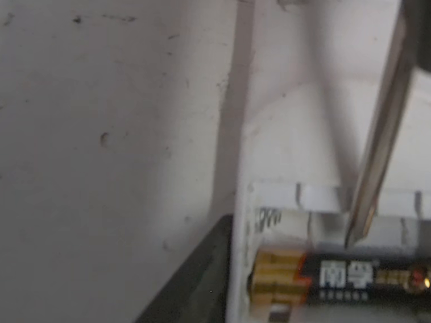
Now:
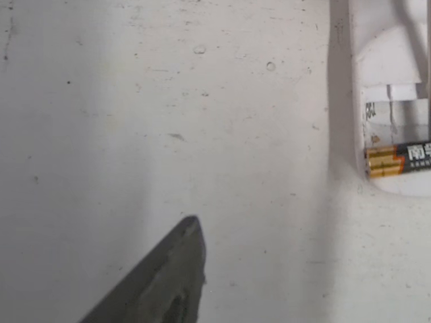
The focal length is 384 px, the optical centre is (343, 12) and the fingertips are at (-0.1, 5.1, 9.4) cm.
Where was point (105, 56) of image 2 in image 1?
out of view
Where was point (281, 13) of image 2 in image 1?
[132, 56]
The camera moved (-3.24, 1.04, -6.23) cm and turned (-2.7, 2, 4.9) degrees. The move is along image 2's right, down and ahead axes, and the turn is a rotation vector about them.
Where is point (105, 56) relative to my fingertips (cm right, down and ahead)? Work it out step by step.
Match in image 1: out of view, so can't triangulate
Depth ~ 16.0 cm
Right of the camera ~ -10.0 cm
Down from the camera ~ 1.7 cm
Offset = (right, down, depth) - fingertips = (-10.0, 1.7, 16.0) - (-0.1, 5.1, 9.4) = (-9.9, -3.4, 6.6) cm
If I closed now, would that point be between the fingertips? no
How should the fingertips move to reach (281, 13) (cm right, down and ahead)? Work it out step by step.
Match in image 1: (132, 56)
Lens distortion: small
Without the rotation = (132, 56) rotated by (2.7, -2, -4.9) degrees = (119, 57)
Disparity in x = 119 - 281 = -162 px
Pixels from centre = 119 - 343 = -224 px
Depth = (focal length * move right - pixels from centre * move ahead) / disparity = (384 * (-3.24) - (-224) * (-6.23)) / (-162) = (-1244.16 - 1395.52) / (-162) = -2639.68 / (-162) = 16.3 cm
Right of the camera = (x - centre x) * depth / focal length = (281 - 343) * 16.3 / 384 = -2.6 cm
Down from the camera = (y - centre y) * depth / focal length = (13 - 12) * 16.3 / 384 = 0.0 cm
Offset = (right, down, depth) - fingertips = (-2.6, 0.0, 16.3) - (-0.1, 5.1, 9.4) = (-2.5, -5.1, 6.9) cm
If I closed now, would that point be between the fingertips? no
